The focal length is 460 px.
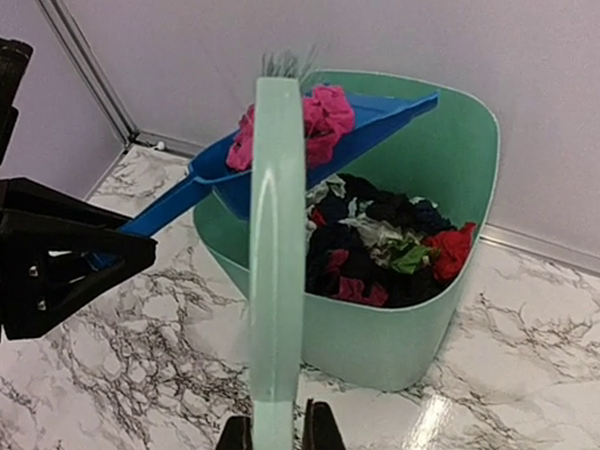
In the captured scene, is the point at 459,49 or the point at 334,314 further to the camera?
the point at 459,49

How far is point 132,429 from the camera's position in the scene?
500 millimetres

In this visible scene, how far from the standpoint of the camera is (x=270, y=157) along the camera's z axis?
0.268ft

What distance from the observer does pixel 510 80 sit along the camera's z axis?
402 millimetres

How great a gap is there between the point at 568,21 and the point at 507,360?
35.4 centimetres

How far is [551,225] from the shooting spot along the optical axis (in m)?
0.521

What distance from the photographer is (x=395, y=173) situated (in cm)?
46.6

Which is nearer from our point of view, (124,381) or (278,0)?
(278,0)

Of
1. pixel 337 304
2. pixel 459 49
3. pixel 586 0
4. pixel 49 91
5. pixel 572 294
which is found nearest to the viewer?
pixel 337 304

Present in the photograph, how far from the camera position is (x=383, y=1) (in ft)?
1.316

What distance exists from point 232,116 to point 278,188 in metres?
0.619

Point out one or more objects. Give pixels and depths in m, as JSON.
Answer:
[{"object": "green hand brush", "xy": [277, 246], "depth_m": 0.077}]

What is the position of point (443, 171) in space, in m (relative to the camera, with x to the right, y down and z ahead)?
(0.138, -0.050, 0.425)

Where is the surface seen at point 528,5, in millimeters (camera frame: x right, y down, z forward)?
(202, -183, 332)

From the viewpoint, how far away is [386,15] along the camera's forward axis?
1.351ft

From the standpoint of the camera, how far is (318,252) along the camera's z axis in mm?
420

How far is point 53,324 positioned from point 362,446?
1.186 ft

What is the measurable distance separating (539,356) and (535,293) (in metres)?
0.079
